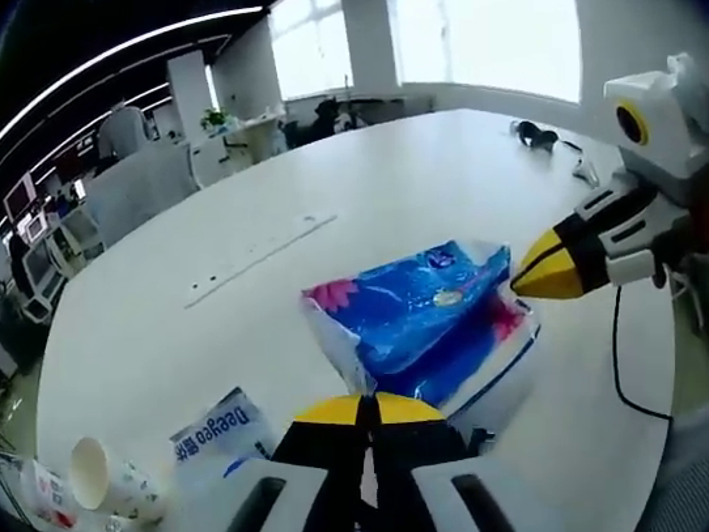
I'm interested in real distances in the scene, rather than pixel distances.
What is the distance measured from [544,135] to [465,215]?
0.621 meters

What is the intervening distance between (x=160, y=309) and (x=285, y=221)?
0.271 metres

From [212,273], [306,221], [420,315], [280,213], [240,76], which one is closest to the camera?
[420,315]

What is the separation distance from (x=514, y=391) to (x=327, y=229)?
35.4 cm

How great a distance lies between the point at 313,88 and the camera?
3.144 m

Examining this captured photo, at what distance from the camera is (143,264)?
0.482m

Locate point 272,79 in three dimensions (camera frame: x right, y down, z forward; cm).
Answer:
(-129.6, -297.3, 352.0)

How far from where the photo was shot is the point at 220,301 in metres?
0.346

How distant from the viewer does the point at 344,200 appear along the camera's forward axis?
0.526 m

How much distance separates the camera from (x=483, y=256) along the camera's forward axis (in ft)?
0.603

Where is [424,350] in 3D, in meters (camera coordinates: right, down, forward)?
(0.034, 0.041, 0.127)

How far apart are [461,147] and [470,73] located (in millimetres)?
1731

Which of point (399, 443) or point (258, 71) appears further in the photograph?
point (258, 71)

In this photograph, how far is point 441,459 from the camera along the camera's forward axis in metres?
0.059

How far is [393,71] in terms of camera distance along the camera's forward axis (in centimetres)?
219.3

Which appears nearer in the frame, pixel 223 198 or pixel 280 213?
pixel 280 213

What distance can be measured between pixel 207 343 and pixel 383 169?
539 millimetres

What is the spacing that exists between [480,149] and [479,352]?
773 millimetres

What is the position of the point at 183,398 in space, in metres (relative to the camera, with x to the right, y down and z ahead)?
(-0.184, 0.139, 0.230)

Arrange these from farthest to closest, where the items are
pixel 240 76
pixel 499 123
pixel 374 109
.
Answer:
pixel 240 76, pixel 374 109, pixel 499 123

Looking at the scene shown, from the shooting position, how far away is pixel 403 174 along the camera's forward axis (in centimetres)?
60.1

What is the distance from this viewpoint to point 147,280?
427mm

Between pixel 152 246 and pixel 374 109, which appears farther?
pixel 374 109
